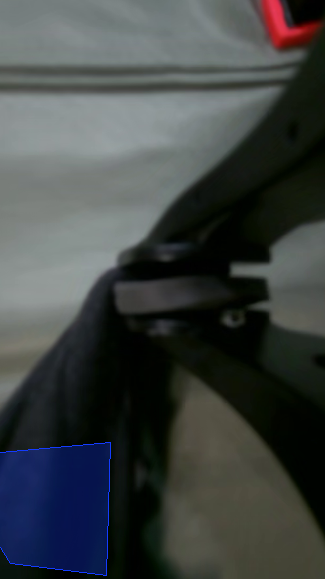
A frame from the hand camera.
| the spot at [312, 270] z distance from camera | 15.1cm |
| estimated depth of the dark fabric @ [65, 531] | 13.2cm |
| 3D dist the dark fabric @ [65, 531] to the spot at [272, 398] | 11.2cm |
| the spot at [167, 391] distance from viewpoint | 14.2cm |
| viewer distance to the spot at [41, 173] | 15.3cm |
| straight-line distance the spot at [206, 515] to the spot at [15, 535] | 7.0cm |
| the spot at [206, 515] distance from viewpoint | 14.1cm |
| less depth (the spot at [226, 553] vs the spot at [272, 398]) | the spot at [272, 398] |
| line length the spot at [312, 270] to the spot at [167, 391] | 7.9cm |
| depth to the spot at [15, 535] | 13.0cm |
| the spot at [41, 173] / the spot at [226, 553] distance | 17.0cm |
